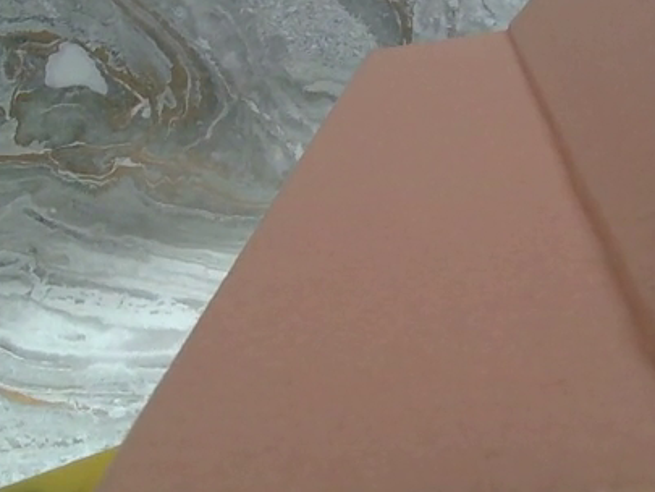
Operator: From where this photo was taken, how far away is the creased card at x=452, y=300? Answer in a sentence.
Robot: The camera is 7.1 centimeters from the creased card at x=452, y=300.
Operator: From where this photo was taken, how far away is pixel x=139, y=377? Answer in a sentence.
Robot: The camera is 24.6 centimeters from pixel x=139, y=377.
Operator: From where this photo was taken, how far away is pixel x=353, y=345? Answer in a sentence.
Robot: The camera is 6.8 centimeters from pixel x=353, y=345.
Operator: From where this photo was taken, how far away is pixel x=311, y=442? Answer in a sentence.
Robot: The camera is 6.0 centimeters from pixel x=311, y=442.
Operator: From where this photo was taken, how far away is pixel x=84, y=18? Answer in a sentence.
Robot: The camera is 24.1 centimeters from pixel x=84, y=18.
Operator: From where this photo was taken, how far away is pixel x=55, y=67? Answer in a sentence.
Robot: The camera is 23.3 centimeters from pixel x=55, y=67.
